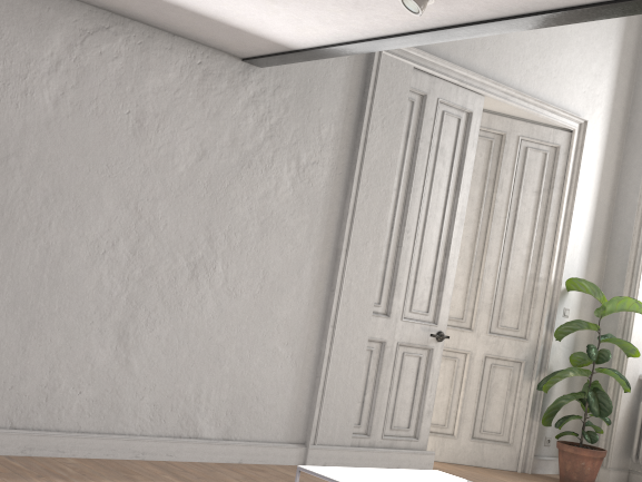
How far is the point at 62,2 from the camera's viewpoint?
5305 mm

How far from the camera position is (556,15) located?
13.9 ft

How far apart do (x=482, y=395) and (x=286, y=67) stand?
322 centimetres

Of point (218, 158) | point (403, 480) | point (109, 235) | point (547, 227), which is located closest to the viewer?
point (403, 480)

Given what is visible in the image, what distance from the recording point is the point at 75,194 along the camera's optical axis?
17.7 feet

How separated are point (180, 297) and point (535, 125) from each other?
3.60 m

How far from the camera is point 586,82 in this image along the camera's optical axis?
819 centimetres

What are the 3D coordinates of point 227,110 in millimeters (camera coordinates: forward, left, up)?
(5993, 565, 784)

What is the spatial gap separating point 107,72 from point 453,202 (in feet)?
9.55

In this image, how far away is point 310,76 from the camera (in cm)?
638

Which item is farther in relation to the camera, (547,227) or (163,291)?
(547,227)

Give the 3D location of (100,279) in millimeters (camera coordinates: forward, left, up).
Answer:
(5519, 1236, -219)

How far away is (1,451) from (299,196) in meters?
2.41

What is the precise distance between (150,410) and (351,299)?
1.64 m

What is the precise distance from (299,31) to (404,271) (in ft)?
7.68

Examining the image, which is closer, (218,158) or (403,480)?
(403,480)

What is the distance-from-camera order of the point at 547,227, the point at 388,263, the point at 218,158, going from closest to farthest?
1. the point at 218,158
2. the point at 388,263
3. the point at 547,227

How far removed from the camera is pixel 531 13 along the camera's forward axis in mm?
4318

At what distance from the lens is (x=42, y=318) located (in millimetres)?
5318

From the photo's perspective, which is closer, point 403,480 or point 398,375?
point 403,480

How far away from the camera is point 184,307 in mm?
5871

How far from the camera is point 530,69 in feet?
25.4

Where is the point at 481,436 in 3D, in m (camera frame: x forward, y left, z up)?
(7.88, -1.29, -1.57)
